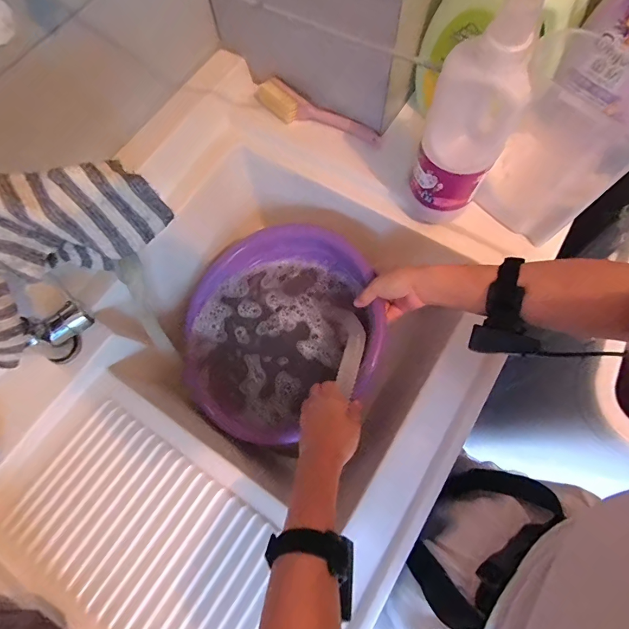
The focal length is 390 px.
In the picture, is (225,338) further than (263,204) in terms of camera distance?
No

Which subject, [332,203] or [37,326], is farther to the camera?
[332,203]

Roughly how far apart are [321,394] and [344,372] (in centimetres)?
8.6

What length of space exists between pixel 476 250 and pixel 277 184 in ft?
1.141

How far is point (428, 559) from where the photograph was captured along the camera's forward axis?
1.430ft

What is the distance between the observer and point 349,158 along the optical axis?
615 mm

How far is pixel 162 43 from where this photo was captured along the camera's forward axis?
0.556 metres

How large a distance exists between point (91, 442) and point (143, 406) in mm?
79

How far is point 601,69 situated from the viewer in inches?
20.23

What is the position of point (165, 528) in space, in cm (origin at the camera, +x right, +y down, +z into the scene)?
(-19.7, 28.3, 51.1)

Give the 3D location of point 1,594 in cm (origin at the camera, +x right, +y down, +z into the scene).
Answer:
(-35.3, 31.5, 43.4)

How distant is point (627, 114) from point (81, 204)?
2.257 feet

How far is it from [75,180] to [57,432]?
364 millimetres

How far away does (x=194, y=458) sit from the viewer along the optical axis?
0.504 m

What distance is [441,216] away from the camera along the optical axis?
584 mm

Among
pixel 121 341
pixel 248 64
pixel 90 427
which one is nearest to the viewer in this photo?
pixel 90 427

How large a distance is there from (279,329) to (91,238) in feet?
1.213

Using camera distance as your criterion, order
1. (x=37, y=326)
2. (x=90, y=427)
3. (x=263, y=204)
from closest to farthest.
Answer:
(x=37, y=326) < (x=90, y=427) < (x=263, y=204)

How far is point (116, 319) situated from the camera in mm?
570

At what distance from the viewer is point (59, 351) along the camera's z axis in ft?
1.696

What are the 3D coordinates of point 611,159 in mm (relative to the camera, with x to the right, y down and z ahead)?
(312, -163, 405)

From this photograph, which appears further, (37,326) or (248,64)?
(248,64)

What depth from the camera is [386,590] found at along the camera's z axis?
418 millimetres
